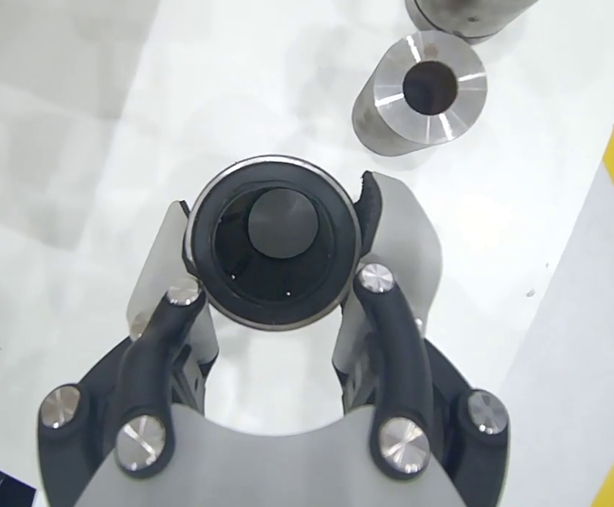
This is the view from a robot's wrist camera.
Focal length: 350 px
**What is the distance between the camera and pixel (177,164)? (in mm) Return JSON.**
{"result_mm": 164}

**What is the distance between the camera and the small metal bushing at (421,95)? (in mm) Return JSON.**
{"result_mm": 120}

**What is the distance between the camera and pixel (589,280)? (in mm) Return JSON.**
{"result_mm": 808}

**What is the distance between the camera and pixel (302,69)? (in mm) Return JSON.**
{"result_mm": 155}

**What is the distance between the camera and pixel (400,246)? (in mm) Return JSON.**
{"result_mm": 96}

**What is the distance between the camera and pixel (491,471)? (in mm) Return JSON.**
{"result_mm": 70}

